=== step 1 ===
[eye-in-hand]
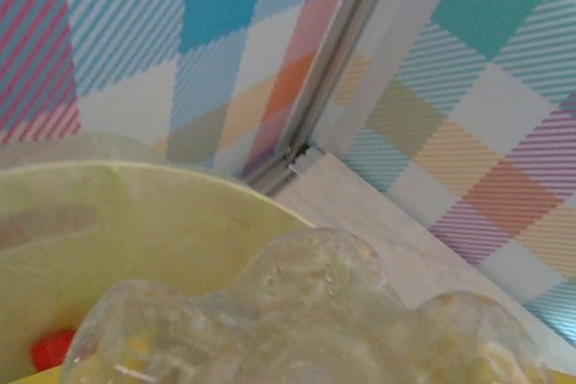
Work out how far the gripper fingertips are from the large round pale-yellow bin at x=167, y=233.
14.8 centimeters.

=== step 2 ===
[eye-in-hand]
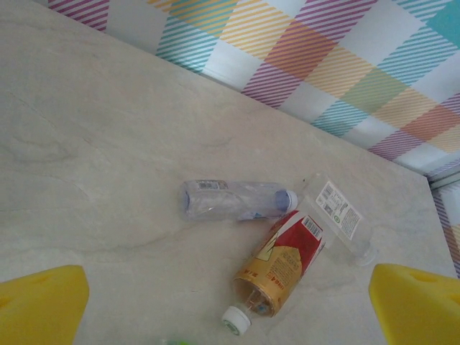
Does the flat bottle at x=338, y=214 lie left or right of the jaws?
Right.

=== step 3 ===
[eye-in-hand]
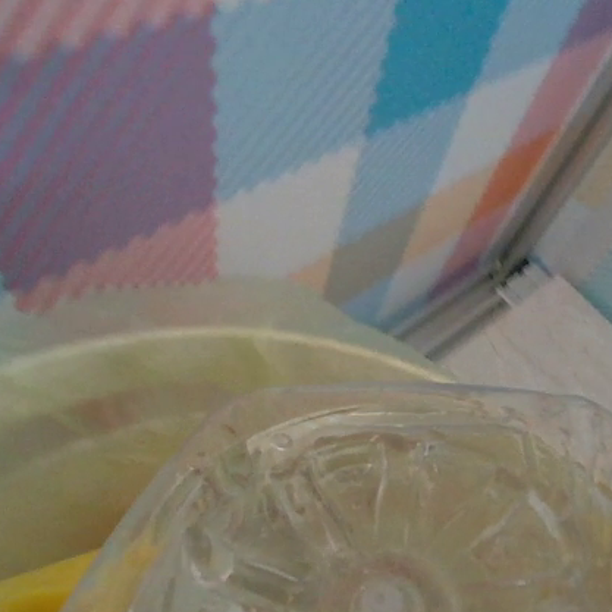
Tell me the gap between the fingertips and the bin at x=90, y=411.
11.9 centimeters.

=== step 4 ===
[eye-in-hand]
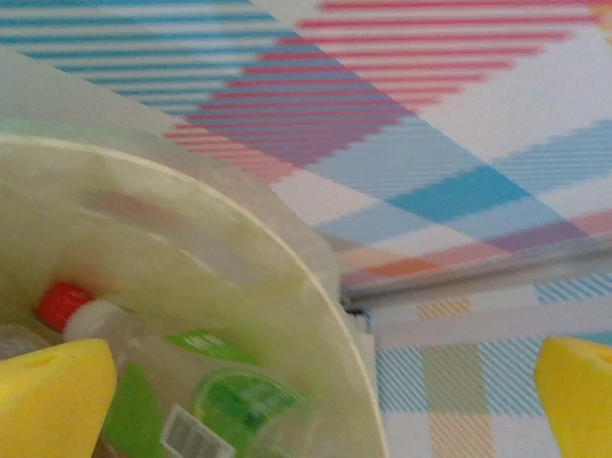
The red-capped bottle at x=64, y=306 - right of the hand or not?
No.

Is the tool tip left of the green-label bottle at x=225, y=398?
No.

